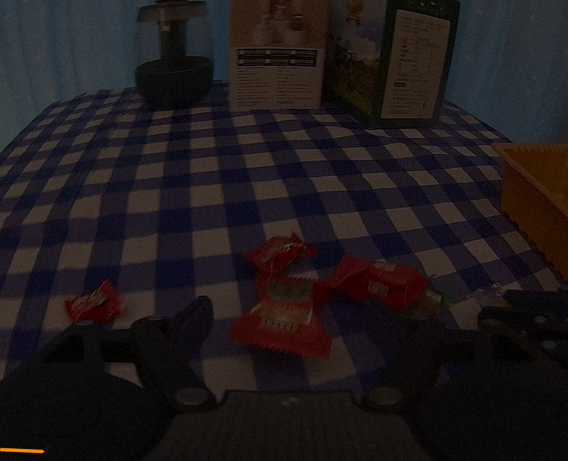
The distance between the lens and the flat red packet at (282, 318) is 16.2 cm.
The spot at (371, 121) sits 41.1 cm from the camera.
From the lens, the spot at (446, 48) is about 36.0 cm away.
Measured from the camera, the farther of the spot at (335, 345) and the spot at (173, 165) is the spot at (173, 165).
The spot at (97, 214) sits 25.5 cm from the camera.
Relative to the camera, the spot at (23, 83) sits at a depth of 65.6 cm.
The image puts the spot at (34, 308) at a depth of 18.0 cm.
